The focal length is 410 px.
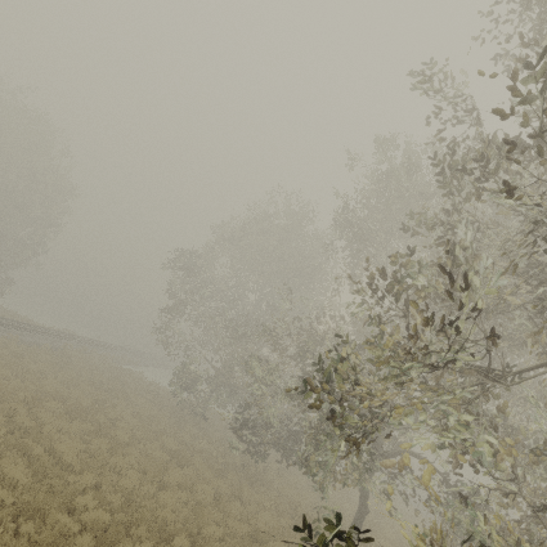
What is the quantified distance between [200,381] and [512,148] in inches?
971

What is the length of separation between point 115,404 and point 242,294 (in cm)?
1345

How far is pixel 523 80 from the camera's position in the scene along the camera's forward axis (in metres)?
3.45

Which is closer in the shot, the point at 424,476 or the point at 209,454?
the point at 424,476

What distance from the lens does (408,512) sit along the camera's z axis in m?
29.4

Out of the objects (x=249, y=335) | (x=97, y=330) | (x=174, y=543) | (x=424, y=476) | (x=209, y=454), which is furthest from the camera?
(x=97, y=330)

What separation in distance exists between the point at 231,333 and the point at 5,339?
40.4ft

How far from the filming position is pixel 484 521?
16.6ft

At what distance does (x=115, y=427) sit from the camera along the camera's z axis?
57.7ft

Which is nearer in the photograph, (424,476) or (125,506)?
(424,476)

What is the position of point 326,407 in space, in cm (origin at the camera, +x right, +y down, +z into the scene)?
(172, 413, 1293)

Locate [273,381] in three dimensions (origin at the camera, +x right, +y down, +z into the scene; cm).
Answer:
(11, 449, 1758)

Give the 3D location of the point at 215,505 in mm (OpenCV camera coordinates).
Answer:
(-1801, 7588, 14205)

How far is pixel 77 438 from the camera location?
47.4 ft

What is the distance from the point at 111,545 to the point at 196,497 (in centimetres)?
502

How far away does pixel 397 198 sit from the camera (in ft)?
58.1

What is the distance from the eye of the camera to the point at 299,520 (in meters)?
16.2

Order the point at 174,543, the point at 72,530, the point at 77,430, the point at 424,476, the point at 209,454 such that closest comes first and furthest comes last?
the point at 424,476 → the point at 72,530 → the point at 174,543 → the point at 77,430 → the point at 209,454

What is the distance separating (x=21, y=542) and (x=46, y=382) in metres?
13.0

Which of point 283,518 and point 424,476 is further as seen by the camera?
point 283,518

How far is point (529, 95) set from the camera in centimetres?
360
